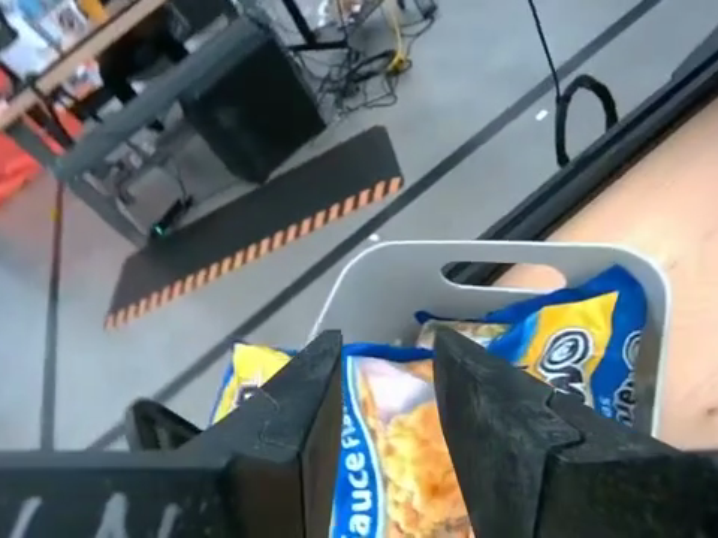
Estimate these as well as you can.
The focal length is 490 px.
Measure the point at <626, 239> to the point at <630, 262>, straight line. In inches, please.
4.4

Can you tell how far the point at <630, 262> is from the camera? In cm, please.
17.7

